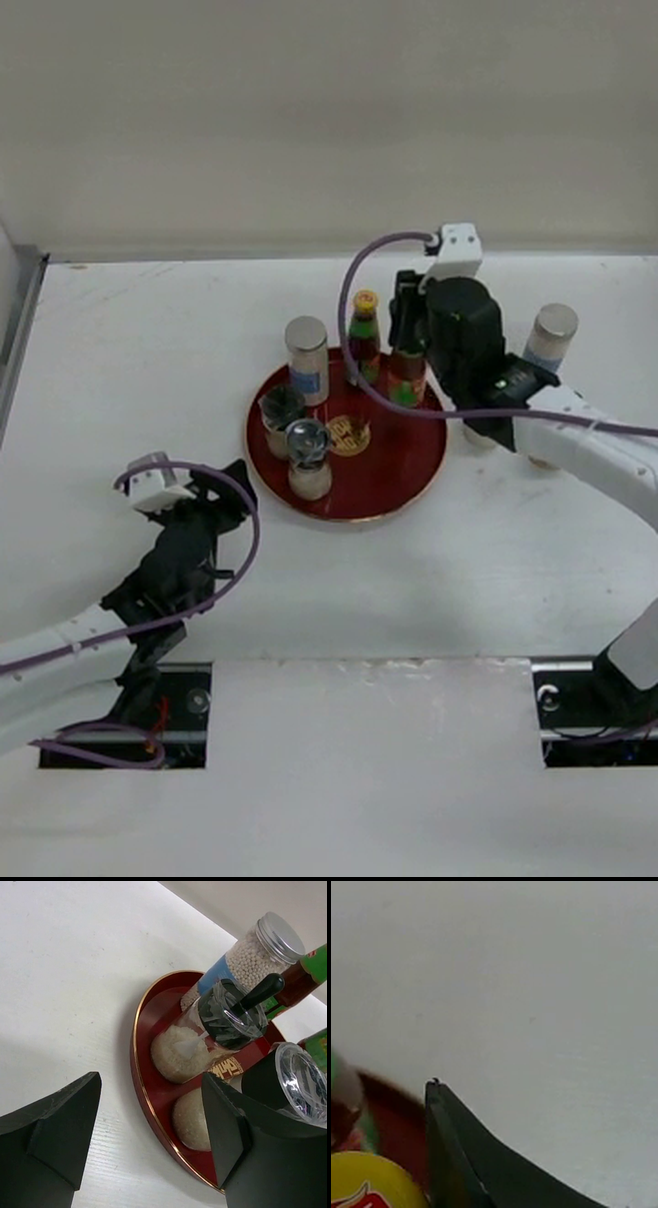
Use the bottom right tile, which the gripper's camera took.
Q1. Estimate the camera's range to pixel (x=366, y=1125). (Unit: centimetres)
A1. 31.6 centimetres

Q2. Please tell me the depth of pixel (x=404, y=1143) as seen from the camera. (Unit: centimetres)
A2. 37.4 centimetres

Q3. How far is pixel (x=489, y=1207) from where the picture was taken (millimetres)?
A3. 80 millimetres

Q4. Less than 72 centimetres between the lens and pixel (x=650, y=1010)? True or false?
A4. True

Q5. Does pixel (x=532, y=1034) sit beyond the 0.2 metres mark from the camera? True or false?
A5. True

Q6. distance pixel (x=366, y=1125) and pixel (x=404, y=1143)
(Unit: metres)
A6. 0.062 metres

